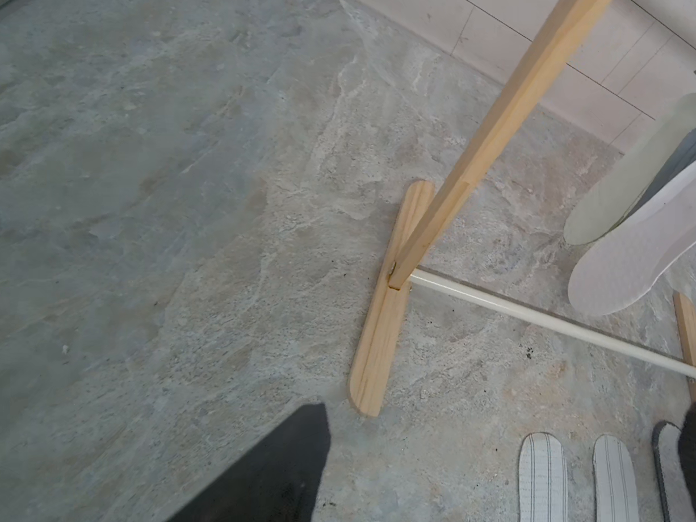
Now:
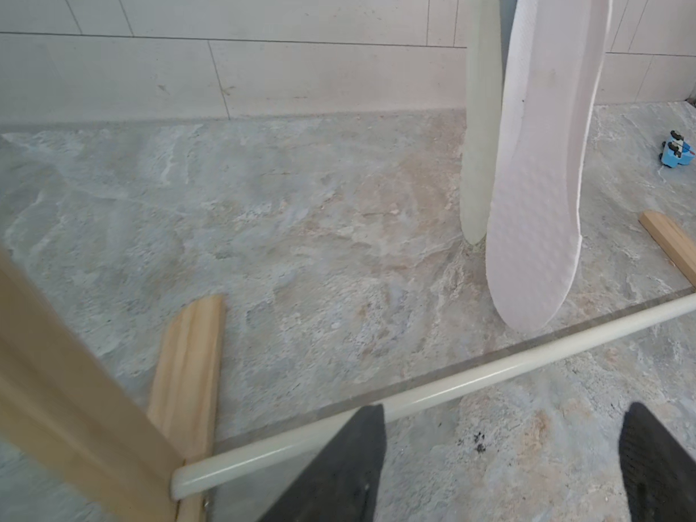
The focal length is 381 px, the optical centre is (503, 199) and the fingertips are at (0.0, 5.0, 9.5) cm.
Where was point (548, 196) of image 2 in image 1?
[645, 257]
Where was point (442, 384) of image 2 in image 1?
[524, 311]
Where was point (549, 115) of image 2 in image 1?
[675, 224]
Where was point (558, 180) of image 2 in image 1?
[657, 255]
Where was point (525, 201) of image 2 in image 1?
[629, 250]
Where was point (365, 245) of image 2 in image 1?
[508, 202]
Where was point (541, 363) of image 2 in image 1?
[577, 337]
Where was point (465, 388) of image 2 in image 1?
[534, 321]
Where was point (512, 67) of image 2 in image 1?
[669, 187]
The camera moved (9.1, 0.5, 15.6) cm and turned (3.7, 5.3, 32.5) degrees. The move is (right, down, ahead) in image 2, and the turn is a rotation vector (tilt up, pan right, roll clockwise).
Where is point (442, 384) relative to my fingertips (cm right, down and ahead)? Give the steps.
In image 1: (524, 311)
Lens distortion: small
With the camera's turn undone = (524, 311) rotated by (-3.7, -5.3, -32.5) degrees = (555, 316)
Shift in x = 555 - 442 = 113 px
Pixels from centre = 555 - 503 = 52 px
Depth = (focal length * move right - pixels from centre * move ahead) / shift = (381 * 9.1 - 52 * 15.6) / 113 = (3467.1 - 811.2) / 113 = 2655.9 / 113 = 23.5 cm
Right of the camera ≈ -3.7 cm
Down from the camera ≈ 10.7 cm
Offset = (right, down, depth) - fingertips = (-3.7, 10.7, 23.5) - (0.0, 5.0, 9.5) = (-3.7, 5.7, 14.0) cm
Between the fingers? no
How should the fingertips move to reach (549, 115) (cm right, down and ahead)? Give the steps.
In image 1: (675, 224)
Lens distortion: small
With the camera's turn undone = (675, 224) rotated by (-3.7, -5.3, -32.5) degrees = (629, 163)
Shift in x = 629 - 549 = 80 px
Pixels from centre = 629 - 503 = 126 px
Depth = (focal length * move right - pixels from centre * move ahead) / shift = (381 * 9.1 - 126 * 15.6) / 80 = (3467.1 - 1965.6) / 80 = 1501.5 / 80 = 18.8 cm
Right of the camera ≈ 2.3 cm
Down from the camera ≈ -3.9 cm
Offset = (right, down, depth) - fingertips = (2.3, -3.9, 18.8) - (0.0, 5.0, 9.5) = (2.3, -8.9, 9.3) cm
Between the fingers? no
